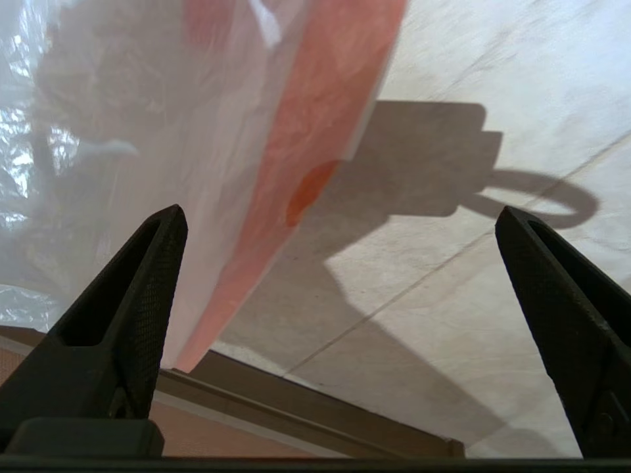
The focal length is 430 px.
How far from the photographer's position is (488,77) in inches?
6.54

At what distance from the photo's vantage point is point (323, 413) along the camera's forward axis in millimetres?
342

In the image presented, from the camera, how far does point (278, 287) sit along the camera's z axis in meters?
0.260

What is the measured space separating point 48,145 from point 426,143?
165 mm

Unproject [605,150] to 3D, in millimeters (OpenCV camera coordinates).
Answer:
(123, -37, 187)

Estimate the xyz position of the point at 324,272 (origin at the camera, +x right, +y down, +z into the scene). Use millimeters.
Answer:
(4, 21, 249)

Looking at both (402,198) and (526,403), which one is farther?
(526,403)

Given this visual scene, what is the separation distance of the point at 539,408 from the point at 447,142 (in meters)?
0.281

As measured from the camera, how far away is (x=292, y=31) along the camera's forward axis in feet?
0.508

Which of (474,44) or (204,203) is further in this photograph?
(204,203)

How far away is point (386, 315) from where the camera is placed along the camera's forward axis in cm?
27.7

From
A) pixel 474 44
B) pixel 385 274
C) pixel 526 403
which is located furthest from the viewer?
pixel 526 403

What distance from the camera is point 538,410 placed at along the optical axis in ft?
1.182

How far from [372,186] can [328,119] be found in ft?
0.135

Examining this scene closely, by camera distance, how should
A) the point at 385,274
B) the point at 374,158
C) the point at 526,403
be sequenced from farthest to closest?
the point at 526,403 → the point at 385,274 → the point at 374,158

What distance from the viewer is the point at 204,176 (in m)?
0.197

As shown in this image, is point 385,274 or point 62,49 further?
point 385,274

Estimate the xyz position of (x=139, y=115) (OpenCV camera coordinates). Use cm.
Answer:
(-7.5, -5.1, 17.9)

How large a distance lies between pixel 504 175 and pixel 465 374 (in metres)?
0.182

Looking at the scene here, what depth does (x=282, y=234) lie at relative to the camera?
22.7 cm

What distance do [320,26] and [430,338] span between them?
21.4cm

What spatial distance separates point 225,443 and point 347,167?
0.202 meters

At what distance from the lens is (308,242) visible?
0.762 feet
